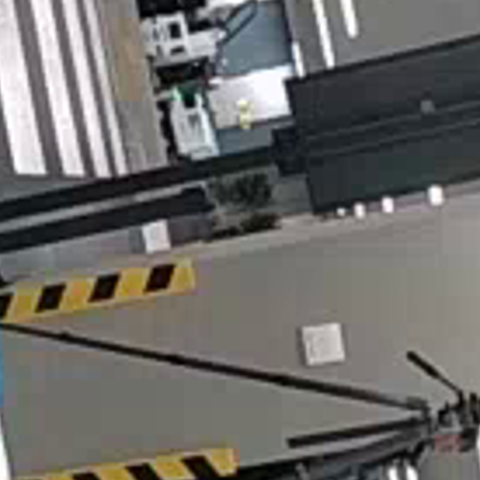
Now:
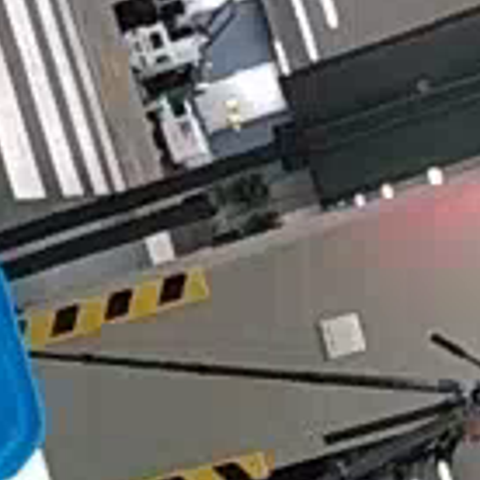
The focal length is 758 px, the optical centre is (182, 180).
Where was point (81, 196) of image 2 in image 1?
[81, 176]
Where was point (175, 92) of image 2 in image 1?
[187, 84]
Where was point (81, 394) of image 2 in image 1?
[58, 373]
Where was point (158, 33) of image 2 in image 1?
[177, 23]
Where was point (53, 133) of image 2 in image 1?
[60, 112]
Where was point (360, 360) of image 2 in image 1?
[336, 368]
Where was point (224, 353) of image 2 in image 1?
[203, 347]
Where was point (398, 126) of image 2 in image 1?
[397, 142]
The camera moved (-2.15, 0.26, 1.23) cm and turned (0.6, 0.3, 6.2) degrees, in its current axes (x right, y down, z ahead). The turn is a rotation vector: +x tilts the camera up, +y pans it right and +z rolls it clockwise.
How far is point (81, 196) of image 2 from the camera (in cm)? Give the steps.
Same point in image 1: (81, 176)
Lens distortion: small
With the camera's turn undone = (81, 176) rotated by (-0.6, -0.3, -6.2) degrees = (78, 195)
Shift in x = 78 − 81 = -3 px, too small to triangulate
Estimated depth ≈ 493.8 cm
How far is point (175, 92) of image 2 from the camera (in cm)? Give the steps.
Same point in image 1: (187, 84)
Lens distortion: small
With the camera's turn undone = (187, 84) rotated by (-0.6, -0.3, -6.2) degrees = (173, 92)
Shift in x = 173 − 175 = -2 px, too small to triangulate
Estimated depth ≈ 943.5 cm
